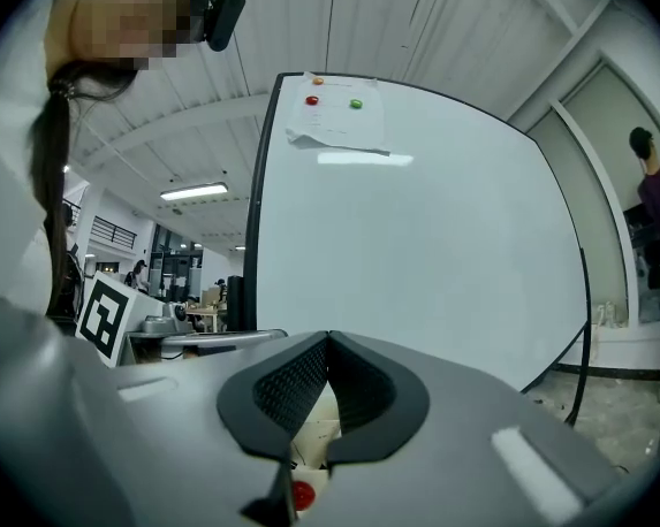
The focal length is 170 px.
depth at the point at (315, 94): 0.295 metres
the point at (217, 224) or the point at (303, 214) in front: the point at (303, 214)
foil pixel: can't see any foil
